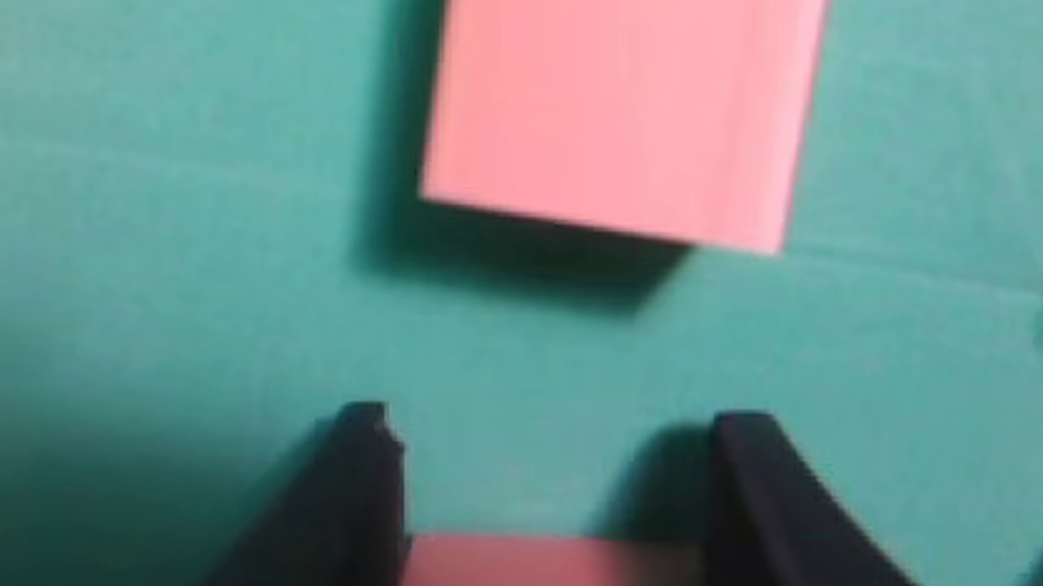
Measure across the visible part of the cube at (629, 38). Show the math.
True size ≈ 3.0 cm
Endpoints: (446, 8), (815, 70)
Apparent size = sqrt((815 - 446)^2 + (70 - 8)^2) = 374 px
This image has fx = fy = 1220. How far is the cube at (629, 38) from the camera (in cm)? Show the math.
Distance = focal length * true size / apparent size = 1220 * 3.0 / 374 = 9.8 cm
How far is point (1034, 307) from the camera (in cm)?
13.0
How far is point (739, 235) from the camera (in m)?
0.100
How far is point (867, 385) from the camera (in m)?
0.132
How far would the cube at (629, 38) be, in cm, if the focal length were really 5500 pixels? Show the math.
Distance = focal length * true size / apparent size = 5500 * 3.0 / 374 = 44.1 cm
